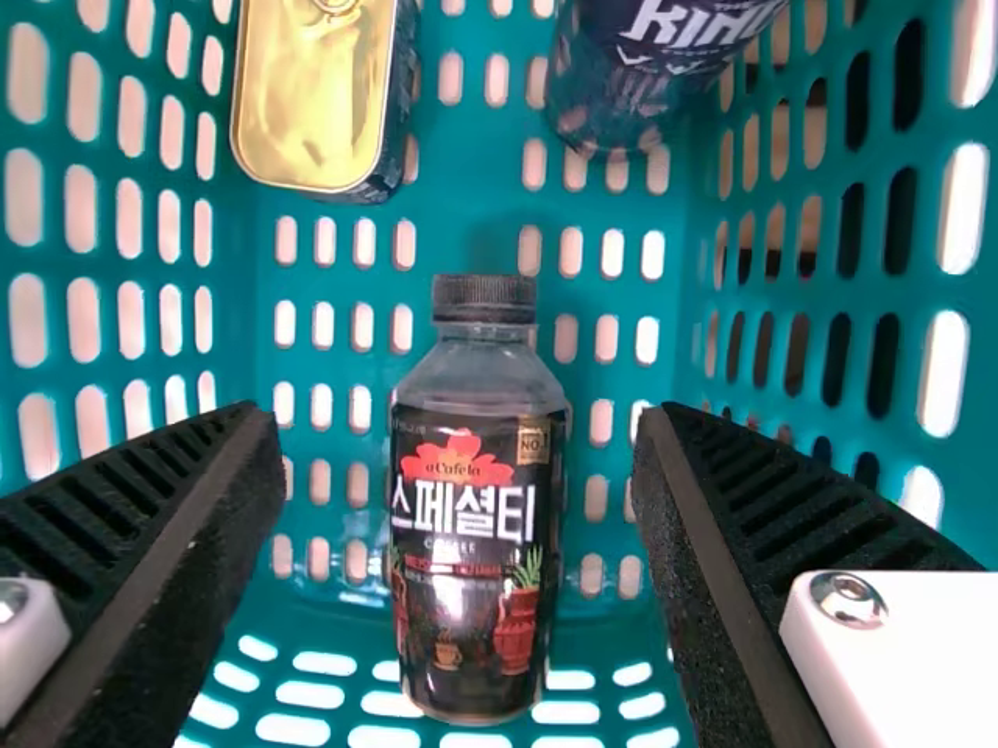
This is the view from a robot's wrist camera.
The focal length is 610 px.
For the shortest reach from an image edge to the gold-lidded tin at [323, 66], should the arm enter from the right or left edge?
left
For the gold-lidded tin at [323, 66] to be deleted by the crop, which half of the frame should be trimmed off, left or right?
left
